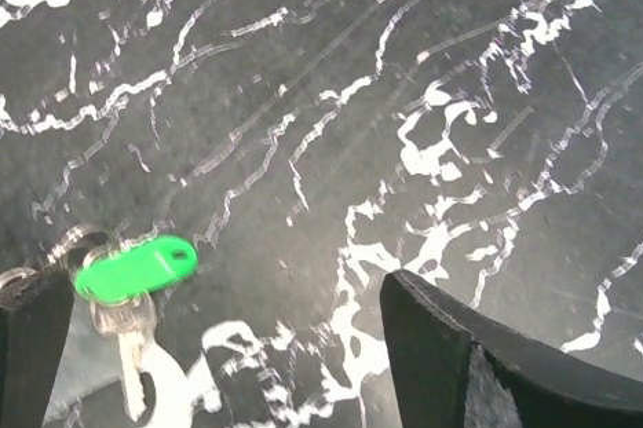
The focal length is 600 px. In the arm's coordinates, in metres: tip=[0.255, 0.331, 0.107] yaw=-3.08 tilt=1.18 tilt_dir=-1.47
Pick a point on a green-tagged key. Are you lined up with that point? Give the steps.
Green-tagged key: pixel (149, 266)
Spot straight below the gripper: (249, 324)
Error right in the picture ≈ -0.037 m
Error up in the picture ≈ 0.019 m
Picture right, in the arm's axes = (cos(yaw), sin(yaw)) = (cos(-3.08), sin(-3.08)) = (-0.998, -0.062)
Picture up, in the arm's axes = (-sin(yaw), cos(yaw)) = (0.062, -0.998)
Move = error right * picture right + error up * picture up = -0.037 * (-0.998, -0.062) + 0.019 * (0.062, -0.998) = (0.038, -0.017) m
New position = tip + move = (0.255, 0.331) + (0.038, -0.017) = (0.293, 0.314) m
Distance to move = sqrt(0.038^2 + (-0.017)^2) = 0.042 m
Lined up (within 0.02 m)? 0.042 >= 0.02, so no
